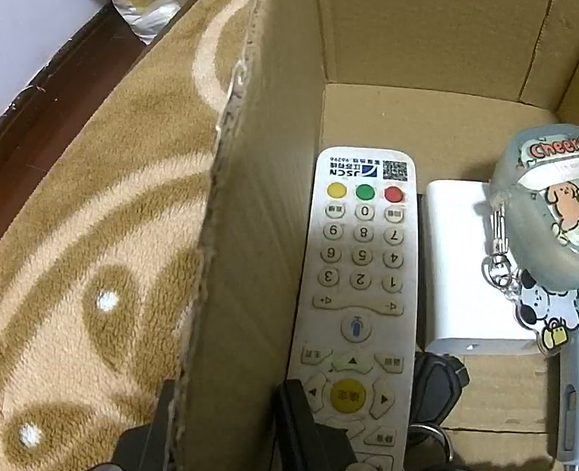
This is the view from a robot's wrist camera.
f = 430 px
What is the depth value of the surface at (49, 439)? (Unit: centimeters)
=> 16 cm
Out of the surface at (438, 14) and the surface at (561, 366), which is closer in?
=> the surface at (561, 366)
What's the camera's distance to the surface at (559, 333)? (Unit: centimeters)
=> 13 cm
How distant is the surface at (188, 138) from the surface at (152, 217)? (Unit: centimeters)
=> 6 cm
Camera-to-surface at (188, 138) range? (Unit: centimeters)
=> 24 cm
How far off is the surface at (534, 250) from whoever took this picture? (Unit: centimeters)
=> 13 cm
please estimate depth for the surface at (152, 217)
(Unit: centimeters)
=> 21 cm
